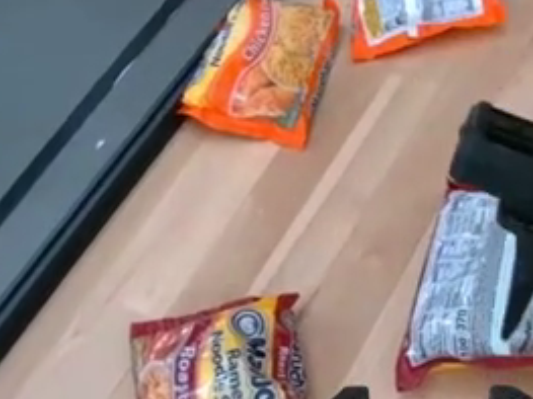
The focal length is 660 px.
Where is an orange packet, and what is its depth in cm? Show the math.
Position in the image: (252, 94)
Edge pixels: (239, 134), (281, 3)
Apparent span = √((281 - 239)² + (134 - 3)²) = 138 px
Actual span ≈ 11.5 cm
Depth = focal length × actual span / apparent span = 660 × 11.5 / 138 = 55.0 cm
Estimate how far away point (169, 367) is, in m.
0.389
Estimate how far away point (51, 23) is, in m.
2.180
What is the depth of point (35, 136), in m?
1.921
